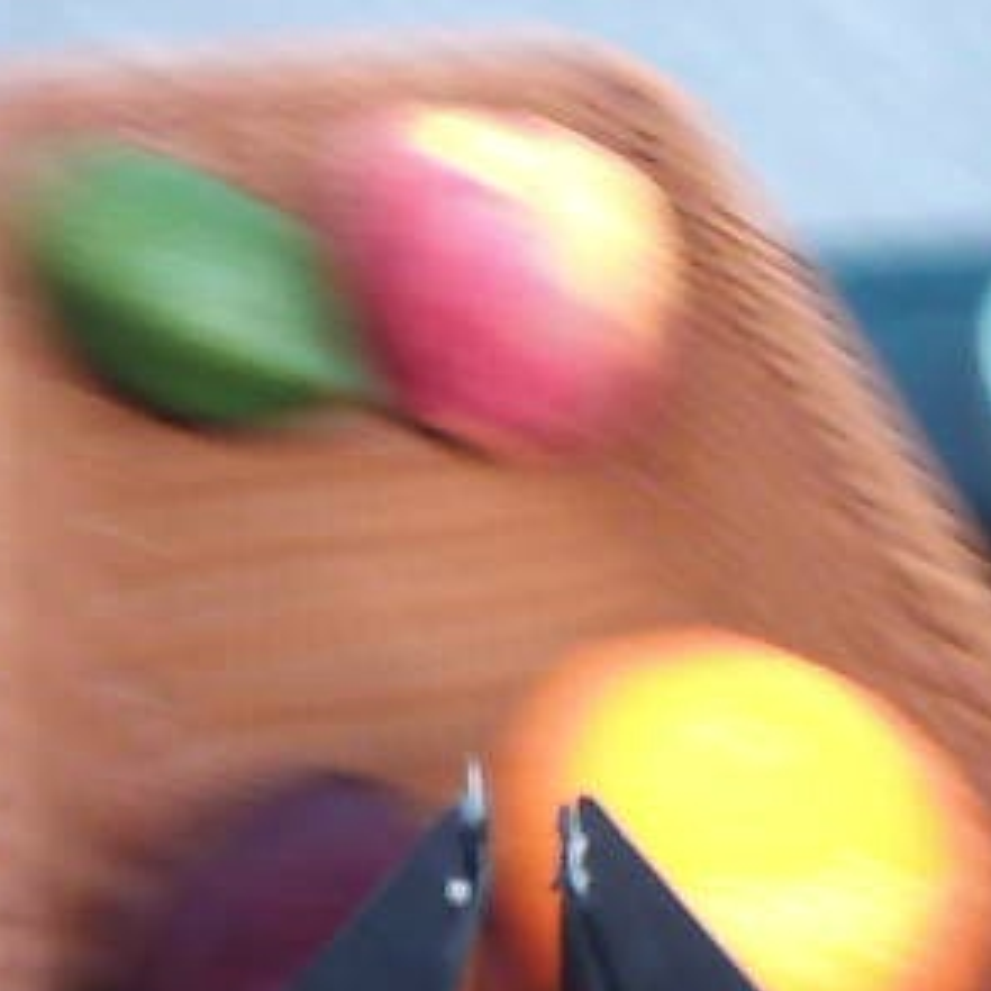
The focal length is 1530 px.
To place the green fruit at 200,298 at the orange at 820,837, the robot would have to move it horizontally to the right in the image.
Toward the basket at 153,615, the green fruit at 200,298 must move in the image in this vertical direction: down.
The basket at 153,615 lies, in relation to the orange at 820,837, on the left side of it in the image.
